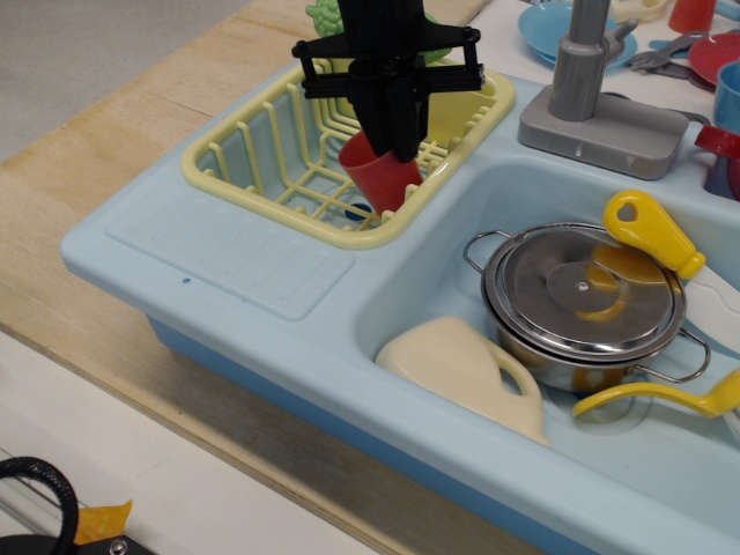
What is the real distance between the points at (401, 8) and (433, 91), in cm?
4.5
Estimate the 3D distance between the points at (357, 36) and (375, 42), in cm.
0.9
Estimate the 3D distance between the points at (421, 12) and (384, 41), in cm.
3.9
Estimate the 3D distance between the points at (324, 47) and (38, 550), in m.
0.27
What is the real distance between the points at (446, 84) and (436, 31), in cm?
2.7
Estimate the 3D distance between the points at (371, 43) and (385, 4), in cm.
2.2
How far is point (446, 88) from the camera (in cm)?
36.4
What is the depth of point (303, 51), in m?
0.38
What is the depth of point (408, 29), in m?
0.36
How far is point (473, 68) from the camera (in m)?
0.35
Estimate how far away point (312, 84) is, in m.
0.39
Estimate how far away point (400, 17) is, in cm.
34.7
